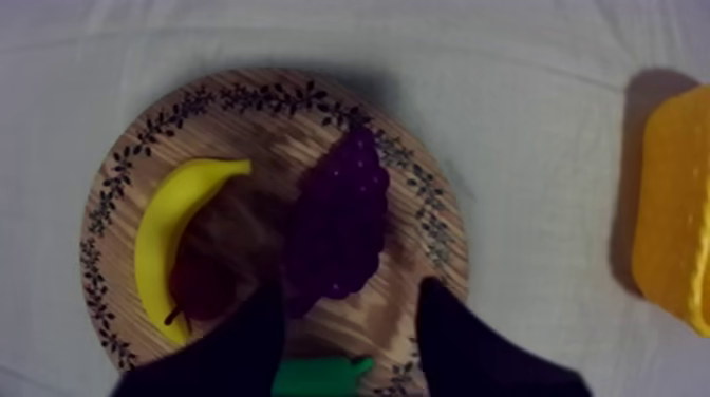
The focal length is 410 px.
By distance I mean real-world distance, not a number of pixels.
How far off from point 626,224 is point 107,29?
1.569 ft

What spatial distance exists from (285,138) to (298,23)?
8.8 centimetres

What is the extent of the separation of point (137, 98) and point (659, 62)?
1.541ft

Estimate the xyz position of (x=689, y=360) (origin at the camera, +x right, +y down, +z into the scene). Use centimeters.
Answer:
(37.0, 18.5, 33.8)

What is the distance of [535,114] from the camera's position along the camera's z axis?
0.30 meters

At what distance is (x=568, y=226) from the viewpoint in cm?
31.0

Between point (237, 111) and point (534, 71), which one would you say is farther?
point (534, 71)

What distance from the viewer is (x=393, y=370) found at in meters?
0.29

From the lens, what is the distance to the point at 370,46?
0.29 metres

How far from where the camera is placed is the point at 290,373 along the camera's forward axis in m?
0.27

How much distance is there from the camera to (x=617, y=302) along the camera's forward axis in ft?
1.05

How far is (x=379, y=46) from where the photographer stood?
0.29 metres

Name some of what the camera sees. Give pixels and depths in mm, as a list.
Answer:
- pear (316,375): 267 mm
- grapes (339,222): 247 mm
- board (423,190): 286 mm
- basket (676,222): 243 mm
- banana (174,227): 258 mm

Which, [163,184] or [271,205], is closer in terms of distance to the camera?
[163,184]

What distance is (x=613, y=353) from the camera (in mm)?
323

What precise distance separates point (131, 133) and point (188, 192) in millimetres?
75

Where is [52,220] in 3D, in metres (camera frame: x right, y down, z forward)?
(-0.267, 0.017, 0.274)
